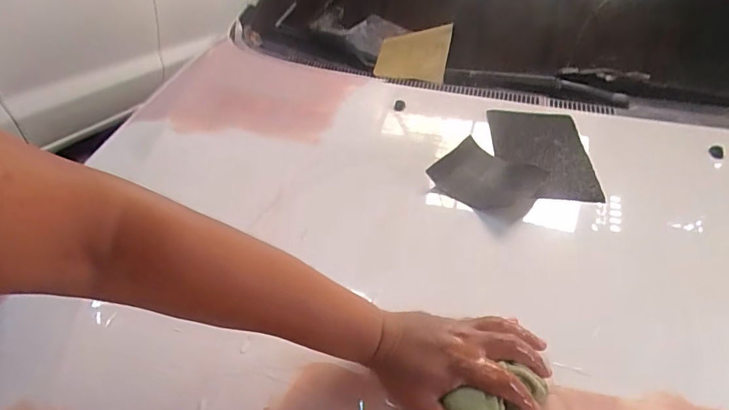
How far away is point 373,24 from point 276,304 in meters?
0.88

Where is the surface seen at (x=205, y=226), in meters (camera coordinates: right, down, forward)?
(-0.119, 0.016, 0.350)

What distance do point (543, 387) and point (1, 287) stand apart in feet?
1.38

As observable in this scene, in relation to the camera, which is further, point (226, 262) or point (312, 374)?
point (312, 374)

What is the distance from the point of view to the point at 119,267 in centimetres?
31.5

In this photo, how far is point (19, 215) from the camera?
25.8 cm

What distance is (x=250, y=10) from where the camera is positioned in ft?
3.74

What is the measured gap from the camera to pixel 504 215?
0.61 meters

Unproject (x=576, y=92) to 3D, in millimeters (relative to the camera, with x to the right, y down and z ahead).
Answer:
(419, -222, 926)

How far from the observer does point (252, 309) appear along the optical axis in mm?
369

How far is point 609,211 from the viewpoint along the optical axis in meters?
2.16

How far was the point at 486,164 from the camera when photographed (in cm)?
70.4

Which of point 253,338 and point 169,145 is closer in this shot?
point 253,338

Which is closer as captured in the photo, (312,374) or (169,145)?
(312,374)

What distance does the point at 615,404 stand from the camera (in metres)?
0.43

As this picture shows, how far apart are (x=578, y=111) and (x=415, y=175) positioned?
1.247 ft

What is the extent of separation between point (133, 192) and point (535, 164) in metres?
0.56

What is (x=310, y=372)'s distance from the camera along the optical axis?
47.1 centimetres

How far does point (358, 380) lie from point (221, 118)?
26.44 inches

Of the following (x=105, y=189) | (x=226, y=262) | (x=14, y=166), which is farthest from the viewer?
(x=226, y=262)

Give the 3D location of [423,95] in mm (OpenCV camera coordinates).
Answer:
(112, -209, 892)

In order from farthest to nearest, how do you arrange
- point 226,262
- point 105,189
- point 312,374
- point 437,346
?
point 312,374
point 437,346
point 226,262
point 105,189

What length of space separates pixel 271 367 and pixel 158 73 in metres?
2.15
